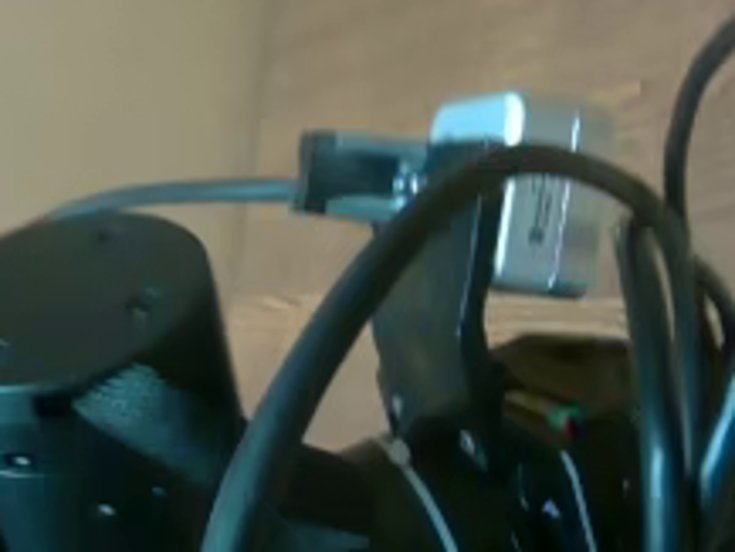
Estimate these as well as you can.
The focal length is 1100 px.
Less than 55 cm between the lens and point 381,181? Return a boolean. True
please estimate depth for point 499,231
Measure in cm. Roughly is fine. 24
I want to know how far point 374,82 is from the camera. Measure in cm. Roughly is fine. 87
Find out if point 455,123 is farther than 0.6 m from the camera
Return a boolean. False
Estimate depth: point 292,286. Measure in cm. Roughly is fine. 92
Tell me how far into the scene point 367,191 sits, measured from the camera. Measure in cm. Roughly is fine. 26
